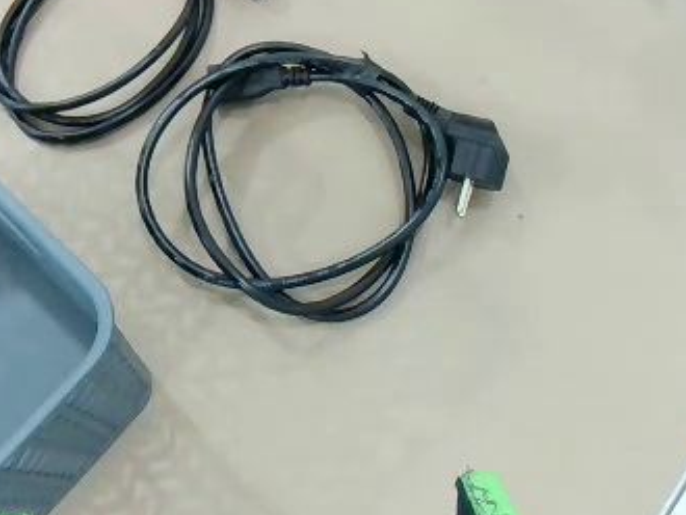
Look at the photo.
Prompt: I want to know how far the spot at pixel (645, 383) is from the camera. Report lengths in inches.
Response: 15.5in.

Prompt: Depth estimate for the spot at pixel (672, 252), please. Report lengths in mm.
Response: 418mm.

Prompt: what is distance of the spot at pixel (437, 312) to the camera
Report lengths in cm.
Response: 40.1cm.

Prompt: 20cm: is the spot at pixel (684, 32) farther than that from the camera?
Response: Yes.

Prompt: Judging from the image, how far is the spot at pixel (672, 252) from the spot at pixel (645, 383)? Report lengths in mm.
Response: 81mm.

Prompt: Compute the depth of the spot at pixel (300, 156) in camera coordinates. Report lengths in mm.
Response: 427mm.

